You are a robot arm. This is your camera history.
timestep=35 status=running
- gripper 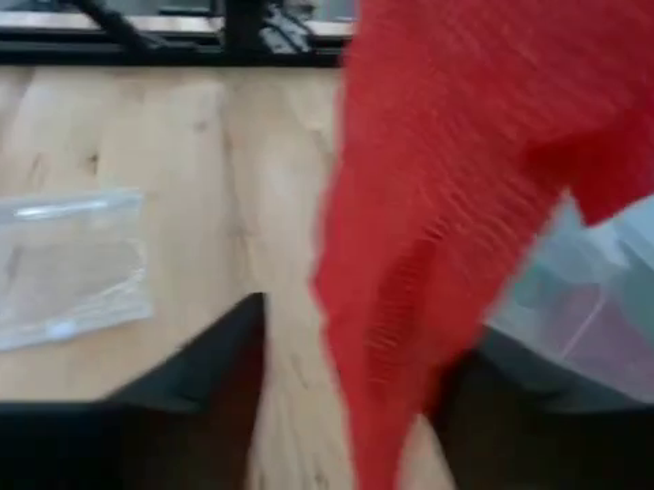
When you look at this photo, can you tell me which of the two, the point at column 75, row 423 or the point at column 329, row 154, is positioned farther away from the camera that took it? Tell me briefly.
Probably the point at column 329, row 154.

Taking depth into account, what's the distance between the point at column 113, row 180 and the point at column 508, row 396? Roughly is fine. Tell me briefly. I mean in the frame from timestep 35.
Around 16 inches, point to point.

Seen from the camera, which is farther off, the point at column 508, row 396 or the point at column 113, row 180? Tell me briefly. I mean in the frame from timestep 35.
The point at column 113, row 180 is the farther one.

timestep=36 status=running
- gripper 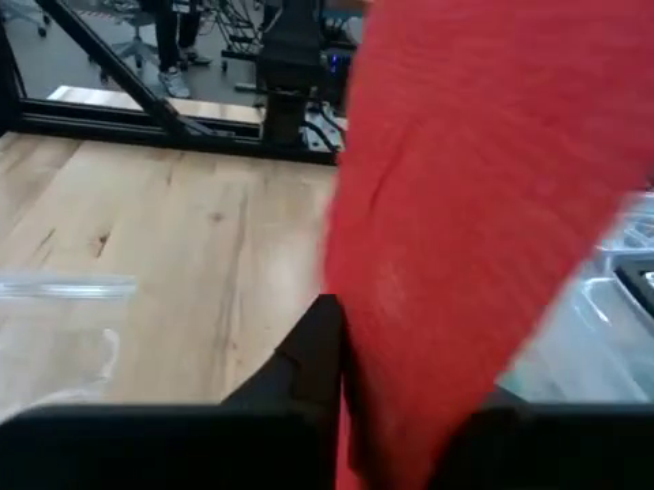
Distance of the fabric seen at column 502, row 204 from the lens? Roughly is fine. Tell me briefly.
Its depth is about 2 inches.

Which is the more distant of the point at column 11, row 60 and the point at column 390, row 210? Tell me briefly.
The point at column 11, row 60, by depth.

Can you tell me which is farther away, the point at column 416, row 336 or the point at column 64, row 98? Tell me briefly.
The point at column 64, row 98 is further.

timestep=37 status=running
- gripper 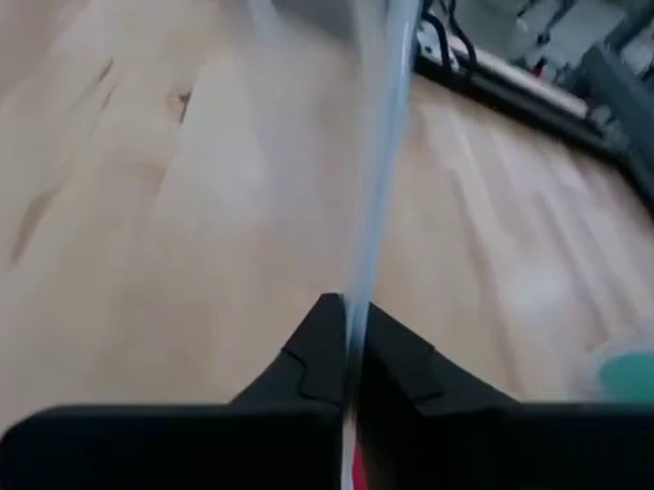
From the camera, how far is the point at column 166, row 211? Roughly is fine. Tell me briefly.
Close to 9 inches.

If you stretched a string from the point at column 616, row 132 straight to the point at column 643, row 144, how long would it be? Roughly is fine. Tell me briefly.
About 38 inches.

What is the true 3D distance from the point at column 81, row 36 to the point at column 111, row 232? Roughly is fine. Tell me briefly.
Close to 6 inches.

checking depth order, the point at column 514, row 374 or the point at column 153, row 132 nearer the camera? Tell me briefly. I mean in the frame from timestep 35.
The point at column 514, row 374 is in front.

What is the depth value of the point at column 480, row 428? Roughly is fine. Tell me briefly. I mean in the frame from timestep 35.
It's 3 inches away.

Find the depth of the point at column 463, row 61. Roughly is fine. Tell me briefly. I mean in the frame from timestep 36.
It's about 3 inches away.

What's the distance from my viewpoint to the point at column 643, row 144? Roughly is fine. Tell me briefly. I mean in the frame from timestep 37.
It's roughly 55 inches from the lens.

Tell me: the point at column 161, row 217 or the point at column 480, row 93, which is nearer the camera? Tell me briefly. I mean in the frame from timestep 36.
The point at column 480, row 93 is nearer.

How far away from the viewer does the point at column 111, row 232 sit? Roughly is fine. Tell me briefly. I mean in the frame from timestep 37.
Roughly 8 inches.

